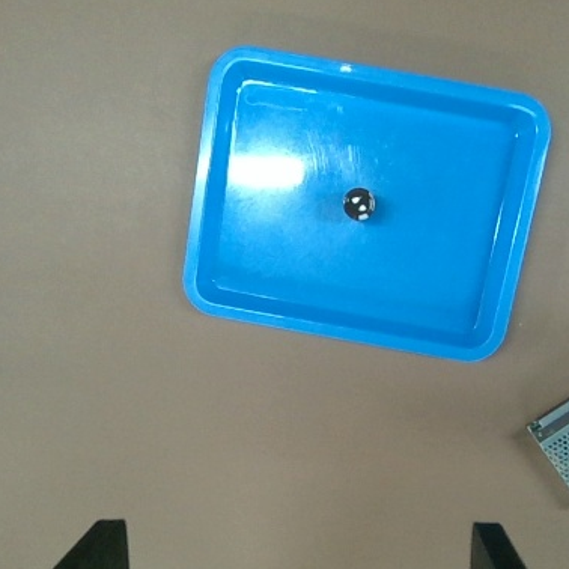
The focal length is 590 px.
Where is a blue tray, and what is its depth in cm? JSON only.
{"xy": [226, 291], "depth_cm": 62.1}
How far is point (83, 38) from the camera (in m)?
0.585
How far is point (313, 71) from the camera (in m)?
0.556
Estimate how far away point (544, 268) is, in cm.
60.8
